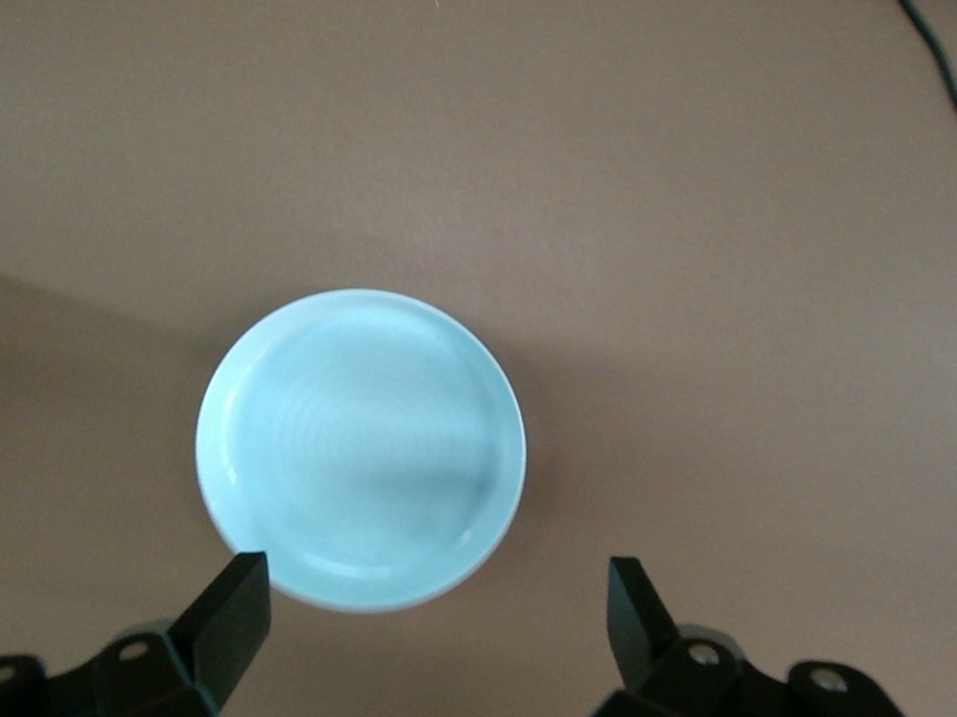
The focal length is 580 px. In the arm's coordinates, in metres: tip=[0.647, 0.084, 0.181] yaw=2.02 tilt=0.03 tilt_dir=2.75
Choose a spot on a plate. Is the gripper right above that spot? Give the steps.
Plate: at (361, 433)
Spot straight below the gripper: (453, 433)
Error right in the image ≈ -0.054 m
Error up in the image ≈ 0.001 m
Image right, in the arm's axes = (cos(yaw), sin(yaw)) = (cos(2.02), sin(2.02)) = (-0.434, 0.901)
Image up, in the arm's axes = (-sin(yaw), cos(yaw)) = (-0.901, -0.434)
Move = error right × image right + error up × image up = -0.054 × (-0.434, 0.901) + 0.001 × (-0.901, -0.434) = (0.023, -0.049) m
Goal = tip + move = (0.647, 0.084) + (0.023, -0.049) = (0.670, 0.035) m
Length of the move = √(0.023² + (-0.049)²) = 0.054 m
Lined up (within 0.02 m)? 0.054 ≥ 0.02, so no
